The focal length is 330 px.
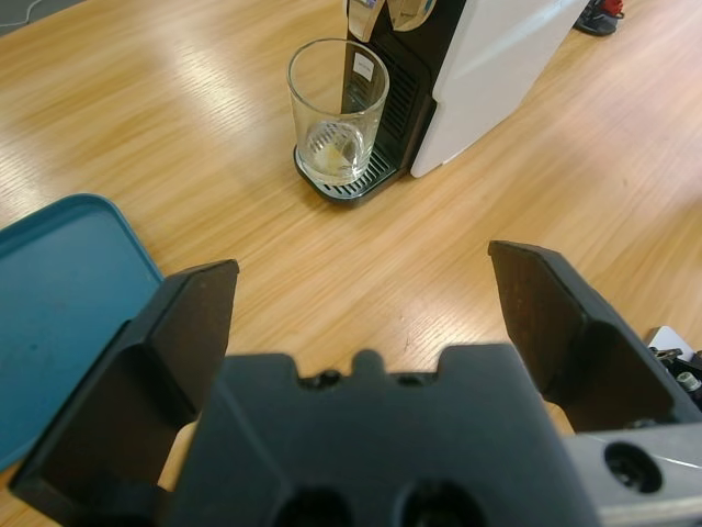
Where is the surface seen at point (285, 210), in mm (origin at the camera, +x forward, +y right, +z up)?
(311, -69, 71)

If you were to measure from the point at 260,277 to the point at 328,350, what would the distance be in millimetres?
88

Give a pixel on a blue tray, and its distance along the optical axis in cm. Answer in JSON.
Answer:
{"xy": [55, 318], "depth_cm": 25.0}

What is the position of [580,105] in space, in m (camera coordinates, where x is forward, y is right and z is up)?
(0.417, 0.288, 0.231)

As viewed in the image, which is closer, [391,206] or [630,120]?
[391,206]

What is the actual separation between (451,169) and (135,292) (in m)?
0.325

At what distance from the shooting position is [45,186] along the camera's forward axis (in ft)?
0.934

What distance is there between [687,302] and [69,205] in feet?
2.003

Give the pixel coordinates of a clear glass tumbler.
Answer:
[338,104]

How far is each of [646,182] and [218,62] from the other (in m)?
0.520

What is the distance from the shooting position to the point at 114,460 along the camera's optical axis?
64mm

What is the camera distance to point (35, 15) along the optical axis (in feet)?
4.176

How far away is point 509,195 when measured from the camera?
1.161 ft

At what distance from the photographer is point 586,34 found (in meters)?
0.470

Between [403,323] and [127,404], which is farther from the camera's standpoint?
[403,323]

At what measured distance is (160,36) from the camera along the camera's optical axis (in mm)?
358

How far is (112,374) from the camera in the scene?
66mm

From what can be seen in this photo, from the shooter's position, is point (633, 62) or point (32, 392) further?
point (633, 62)

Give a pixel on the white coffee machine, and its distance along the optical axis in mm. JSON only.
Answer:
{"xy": [494, 66], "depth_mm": 247}

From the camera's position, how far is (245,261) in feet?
0.950
